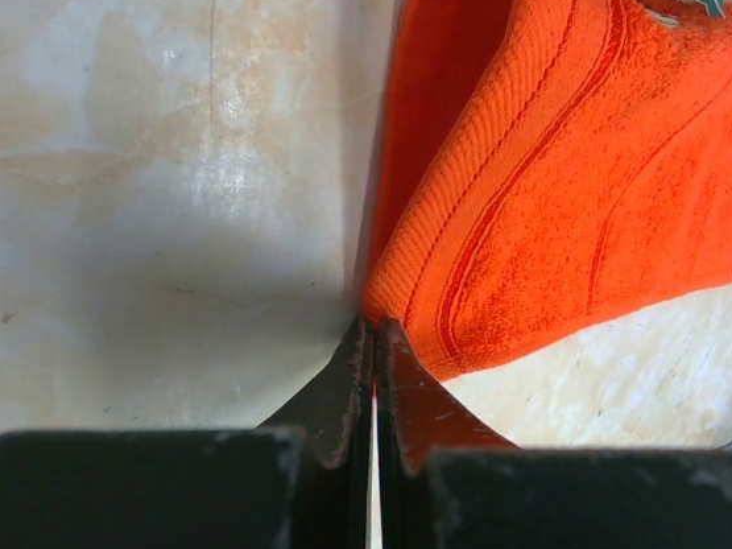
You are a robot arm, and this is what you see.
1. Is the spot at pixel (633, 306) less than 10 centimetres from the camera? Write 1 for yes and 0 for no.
0
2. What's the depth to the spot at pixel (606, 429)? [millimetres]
That's 280 millimetres.
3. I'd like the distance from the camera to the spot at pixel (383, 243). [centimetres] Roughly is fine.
It's about 14 centimetres away.
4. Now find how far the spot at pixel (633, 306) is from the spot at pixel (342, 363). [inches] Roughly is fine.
Roughly 7 inches.
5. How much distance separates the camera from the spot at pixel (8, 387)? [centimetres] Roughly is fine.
Estimated at 10 centimetres.
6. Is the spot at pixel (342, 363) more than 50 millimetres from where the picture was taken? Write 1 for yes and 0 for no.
1
